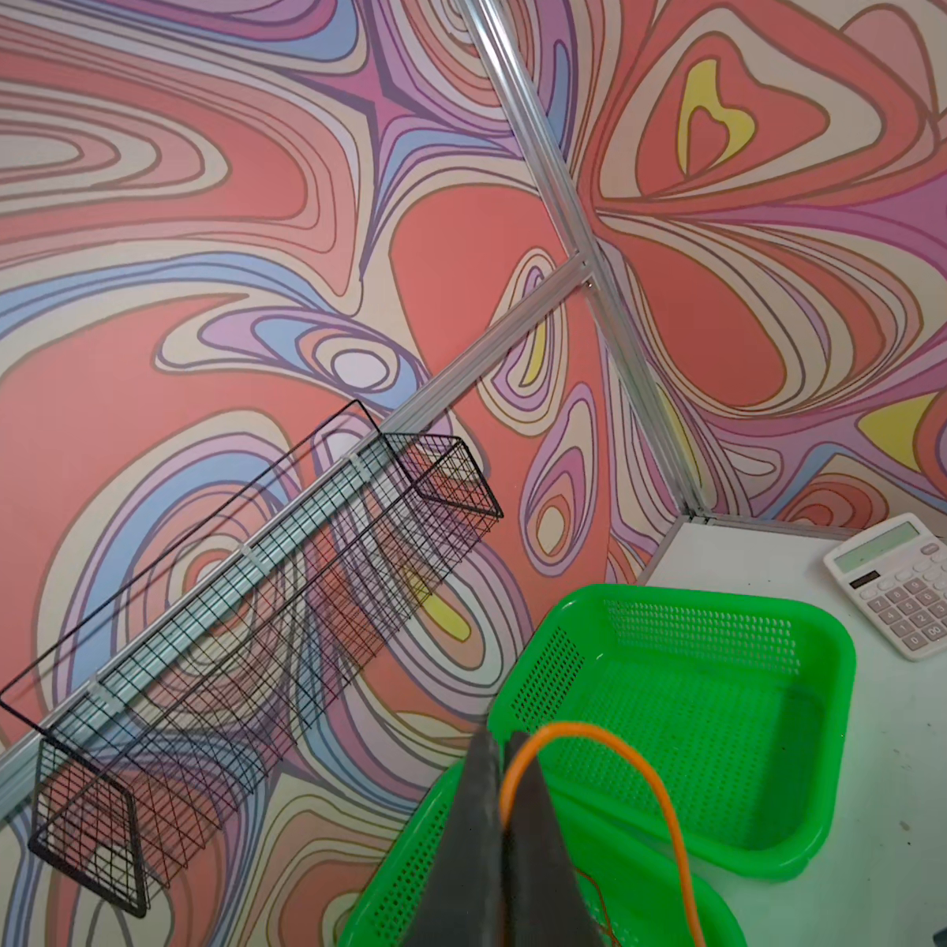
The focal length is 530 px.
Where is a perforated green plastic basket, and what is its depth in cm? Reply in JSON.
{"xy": [720, 679], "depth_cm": 65.5}
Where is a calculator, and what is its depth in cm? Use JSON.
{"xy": [920, 593], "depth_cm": 59.6}
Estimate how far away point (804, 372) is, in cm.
68.5
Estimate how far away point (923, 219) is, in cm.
50.9
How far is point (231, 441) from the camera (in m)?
0.536
